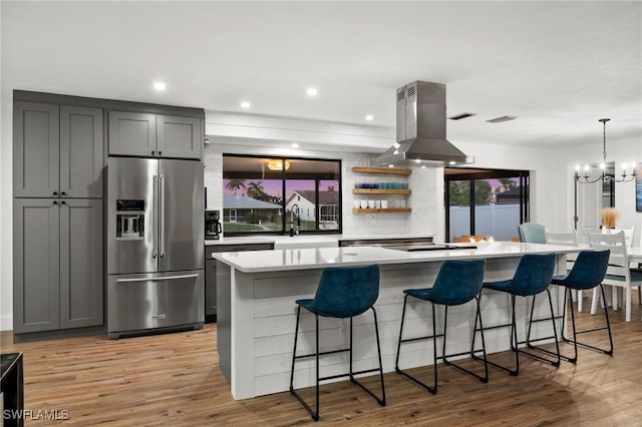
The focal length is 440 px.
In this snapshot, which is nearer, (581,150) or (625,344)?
(625,344)

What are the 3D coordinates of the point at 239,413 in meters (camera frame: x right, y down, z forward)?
(-0.51, 1.24, 2.73)

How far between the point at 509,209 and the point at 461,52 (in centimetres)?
591

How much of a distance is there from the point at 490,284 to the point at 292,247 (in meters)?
2.54

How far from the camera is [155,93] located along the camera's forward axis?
441 centimetres

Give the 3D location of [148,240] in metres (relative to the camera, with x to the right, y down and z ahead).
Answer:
(-1.80, 0.28, 4.59)

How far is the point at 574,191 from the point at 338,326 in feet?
21.2

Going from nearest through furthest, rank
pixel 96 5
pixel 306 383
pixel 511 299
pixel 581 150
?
pixel 96 5, pixel 306 383, pixel 511 299, pixel 581 150

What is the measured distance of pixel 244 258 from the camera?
316 centimetres

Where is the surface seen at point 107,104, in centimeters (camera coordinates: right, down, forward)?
(-223, -114, 460)

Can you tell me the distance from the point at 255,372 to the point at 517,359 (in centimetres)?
194

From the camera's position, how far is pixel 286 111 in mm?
5191

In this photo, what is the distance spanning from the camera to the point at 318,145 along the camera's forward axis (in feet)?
19.8

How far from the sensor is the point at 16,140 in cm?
427

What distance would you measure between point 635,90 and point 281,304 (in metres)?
4.08

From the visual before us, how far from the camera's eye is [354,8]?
2654mm

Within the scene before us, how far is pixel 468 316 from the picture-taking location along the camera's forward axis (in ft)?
12.3

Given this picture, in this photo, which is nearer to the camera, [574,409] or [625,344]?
[574,409]

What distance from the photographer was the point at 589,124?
19.6ft

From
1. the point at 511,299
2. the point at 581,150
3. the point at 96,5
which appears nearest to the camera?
the point at 96,5

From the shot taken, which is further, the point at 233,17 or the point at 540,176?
the point at 540,176

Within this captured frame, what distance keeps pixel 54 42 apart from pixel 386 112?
3438 mm

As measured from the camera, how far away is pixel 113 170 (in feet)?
14.6
